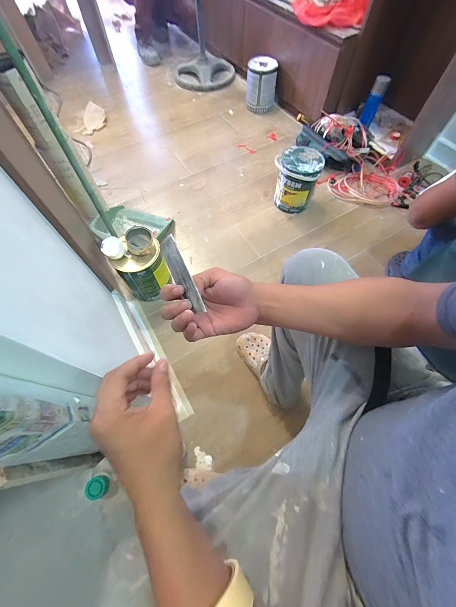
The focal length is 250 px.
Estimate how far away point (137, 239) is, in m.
0.788
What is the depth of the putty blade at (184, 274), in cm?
33.2
